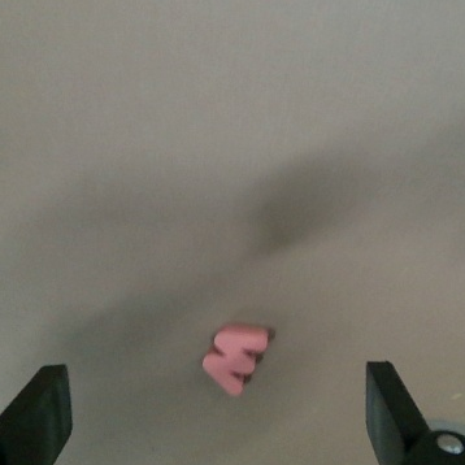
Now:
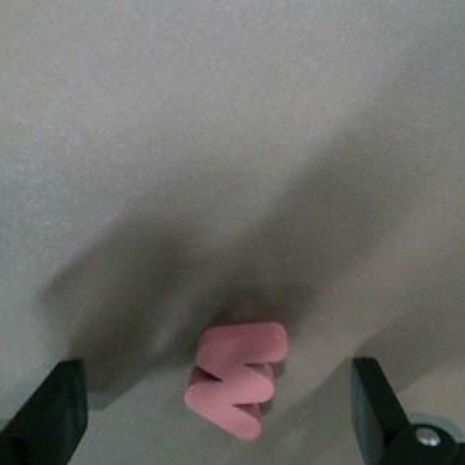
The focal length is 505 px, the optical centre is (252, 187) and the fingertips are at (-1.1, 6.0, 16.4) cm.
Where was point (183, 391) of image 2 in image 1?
[202, 358]
